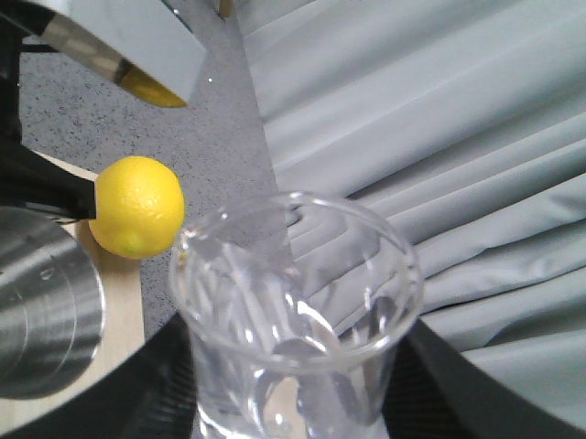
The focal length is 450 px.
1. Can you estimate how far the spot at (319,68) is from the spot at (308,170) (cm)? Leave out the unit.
17.5
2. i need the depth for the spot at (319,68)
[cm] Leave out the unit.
73.0
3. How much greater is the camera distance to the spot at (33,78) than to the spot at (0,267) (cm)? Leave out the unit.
24.1
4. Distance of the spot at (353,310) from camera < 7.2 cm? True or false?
False.
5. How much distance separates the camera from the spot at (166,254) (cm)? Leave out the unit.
41.7
